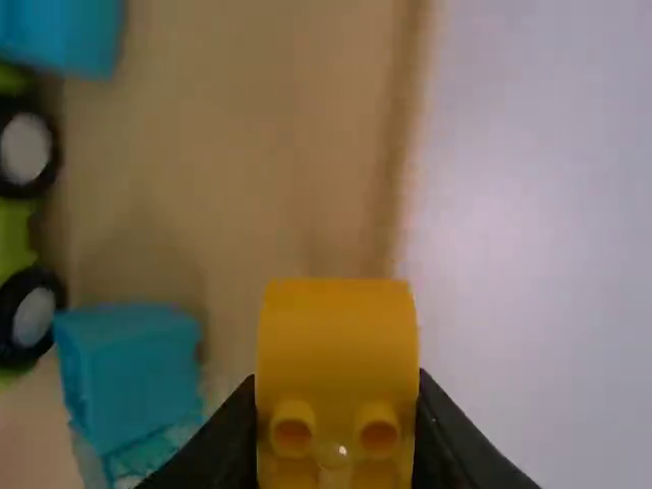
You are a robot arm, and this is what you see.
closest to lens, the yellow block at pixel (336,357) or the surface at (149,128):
yellow block at pixel (336,357)
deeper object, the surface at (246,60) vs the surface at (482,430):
surface at (482,430)
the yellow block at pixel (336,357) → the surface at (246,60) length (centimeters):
8.8
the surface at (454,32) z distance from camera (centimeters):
11.3
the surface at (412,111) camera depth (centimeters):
11.6
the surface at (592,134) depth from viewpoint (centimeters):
11.9
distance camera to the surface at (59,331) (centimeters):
11.3
